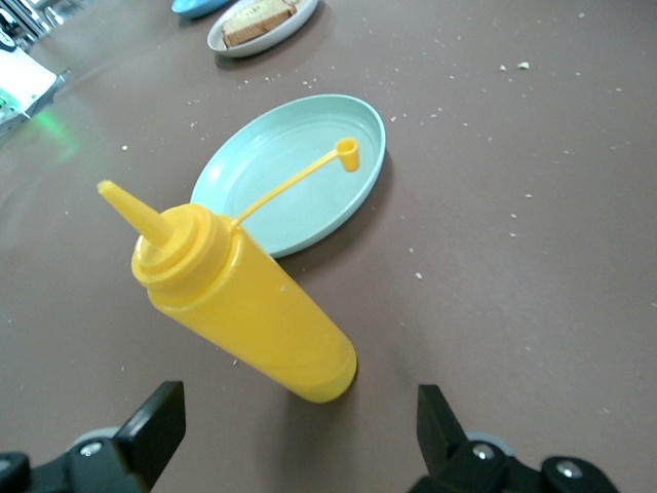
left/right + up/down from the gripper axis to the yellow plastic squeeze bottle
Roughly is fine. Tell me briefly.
Roughly 1 in left and 2 in up.
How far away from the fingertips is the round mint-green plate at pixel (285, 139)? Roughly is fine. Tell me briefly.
My estimate: 12 in.
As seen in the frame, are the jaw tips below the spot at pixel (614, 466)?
No.
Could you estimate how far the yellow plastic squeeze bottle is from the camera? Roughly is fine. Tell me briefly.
It's 6 in away.
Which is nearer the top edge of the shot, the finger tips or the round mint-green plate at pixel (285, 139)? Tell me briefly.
The round mint-green plate at pixel (285, 139) is closer to the top edge than the finger tips.
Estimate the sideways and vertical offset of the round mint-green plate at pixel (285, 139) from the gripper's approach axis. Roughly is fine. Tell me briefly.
You'd move 1 in left and 6 in up.
